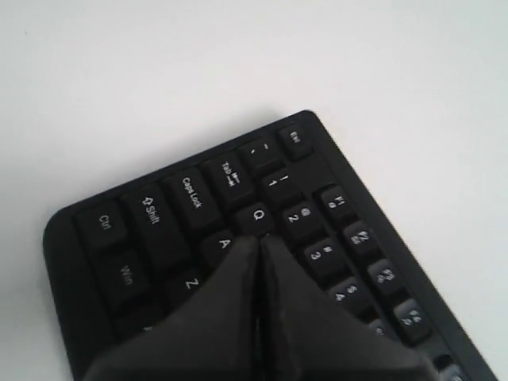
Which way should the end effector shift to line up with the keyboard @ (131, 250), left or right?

Left

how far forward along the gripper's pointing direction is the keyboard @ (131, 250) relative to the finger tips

1.6 in

